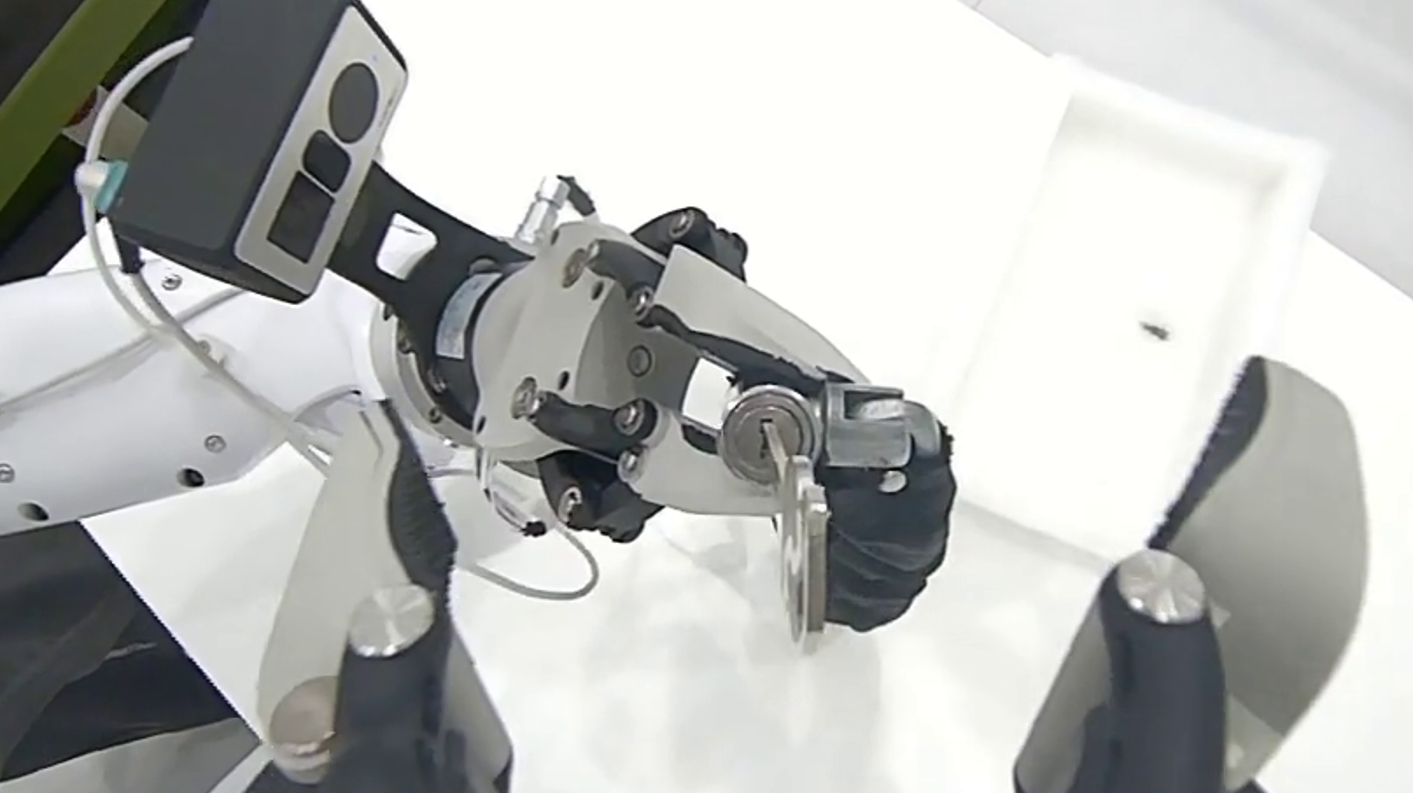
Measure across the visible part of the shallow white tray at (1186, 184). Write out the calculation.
Actual span ≈ 24.9 cm
Edge pixels: (1032, 528), (1199, 110)
Span in pixels = √((1199 - 1032)² + (528 - 110)²) = 450 px
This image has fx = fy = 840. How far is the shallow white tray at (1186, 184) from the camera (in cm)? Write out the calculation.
Depth = focal length · actual span / span in pixels = 840 · 24.9 / 450 = 46.5 cm
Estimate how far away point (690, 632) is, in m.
0.446
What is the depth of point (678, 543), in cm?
45.9
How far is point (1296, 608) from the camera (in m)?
0.074
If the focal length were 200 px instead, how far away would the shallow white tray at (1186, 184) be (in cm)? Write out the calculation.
Depth = focal length · actual span / span in pixels = 200 · 24.9 / 450 = 11.1 cm
